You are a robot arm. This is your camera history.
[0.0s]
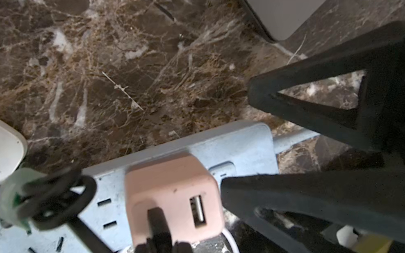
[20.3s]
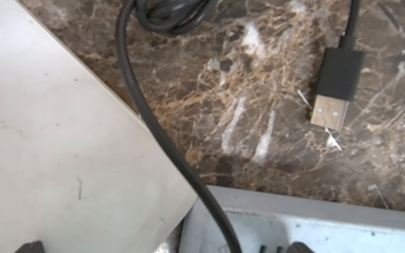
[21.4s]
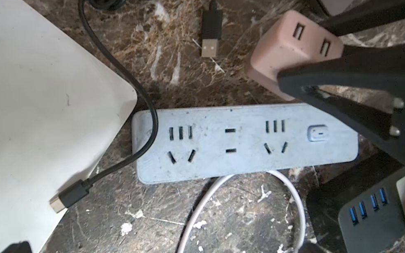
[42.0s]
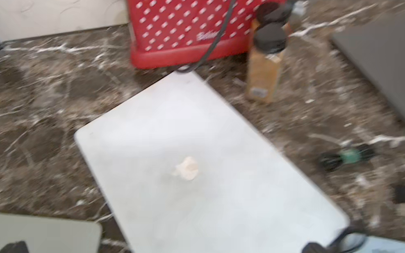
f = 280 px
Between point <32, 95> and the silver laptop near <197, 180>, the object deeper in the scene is point <32, 95>.
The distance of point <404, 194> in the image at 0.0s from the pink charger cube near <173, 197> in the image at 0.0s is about 0.07 m.
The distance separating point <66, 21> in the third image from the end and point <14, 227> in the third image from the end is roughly 0.07 m.
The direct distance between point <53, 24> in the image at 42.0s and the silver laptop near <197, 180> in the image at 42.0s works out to 0.47 m.
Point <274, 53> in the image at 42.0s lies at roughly 0.37 m from the camera.
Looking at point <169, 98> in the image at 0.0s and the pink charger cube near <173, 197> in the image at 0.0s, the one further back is point <169, 98> in the image at 0.0s.
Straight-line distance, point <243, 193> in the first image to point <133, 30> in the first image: 0.12 m.
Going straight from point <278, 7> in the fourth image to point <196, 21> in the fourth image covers 0.12 m.
